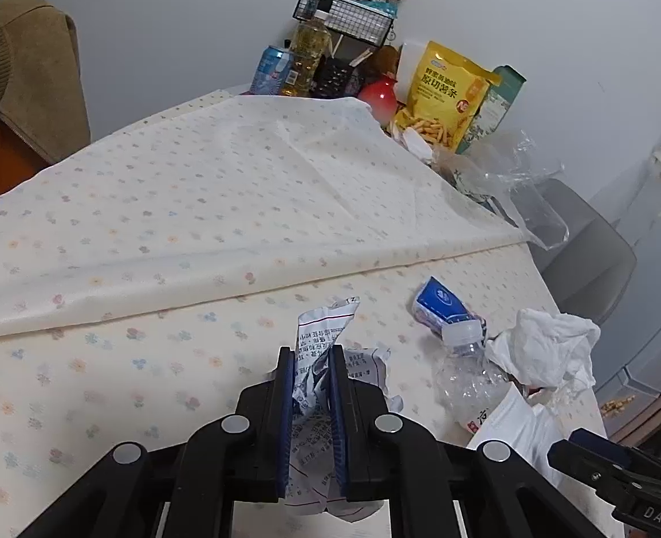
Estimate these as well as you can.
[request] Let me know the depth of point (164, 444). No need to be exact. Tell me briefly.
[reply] Point (164, 444) is at a depth of 0.14 metres.
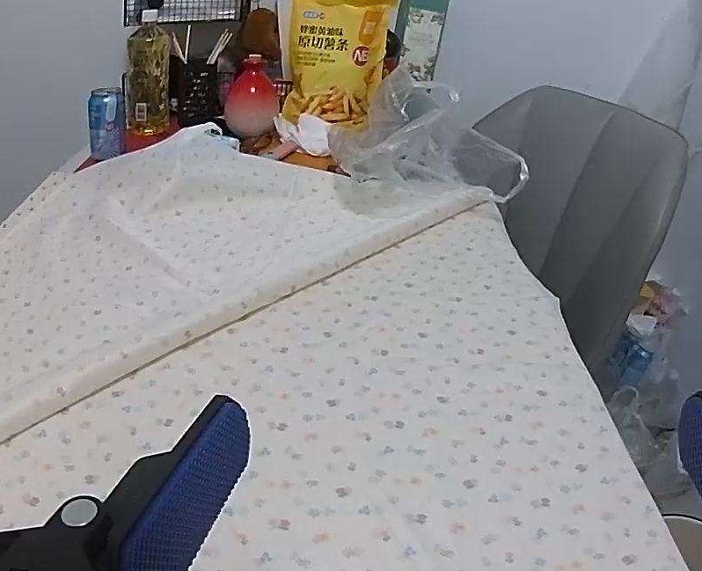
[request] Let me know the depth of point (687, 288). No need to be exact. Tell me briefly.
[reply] Point (687, 288) is at a depth of 1.25 metres.
